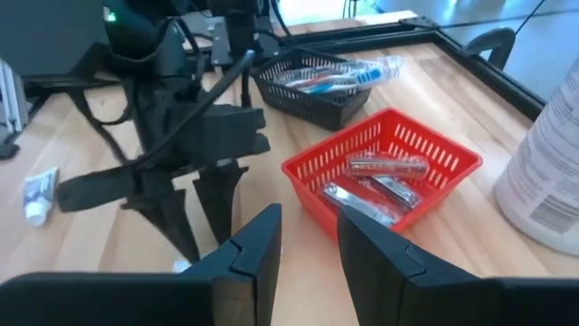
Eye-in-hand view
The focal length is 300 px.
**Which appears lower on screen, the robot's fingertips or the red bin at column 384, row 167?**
the robot's fingertips

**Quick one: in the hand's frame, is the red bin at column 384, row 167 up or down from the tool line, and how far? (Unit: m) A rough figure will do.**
down: 0.06 m

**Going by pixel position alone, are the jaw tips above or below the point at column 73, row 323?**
above

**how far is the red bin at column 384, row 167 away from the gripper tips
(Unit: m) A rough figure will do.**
0.22 m

